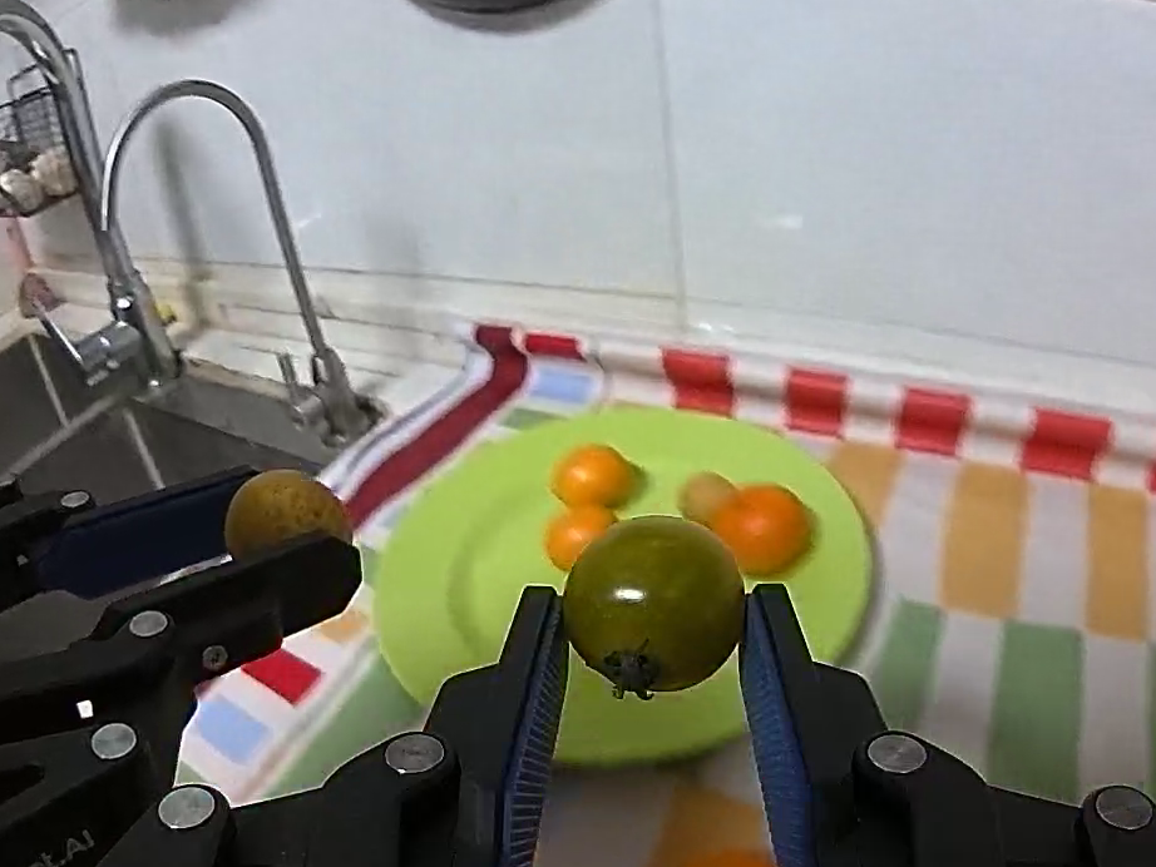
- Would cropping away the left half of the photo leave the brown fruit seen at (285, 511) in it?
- No.
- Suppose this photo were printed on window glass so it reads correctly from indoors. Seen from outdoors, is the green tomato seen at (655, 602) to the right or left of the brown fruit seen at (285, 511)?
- Left.
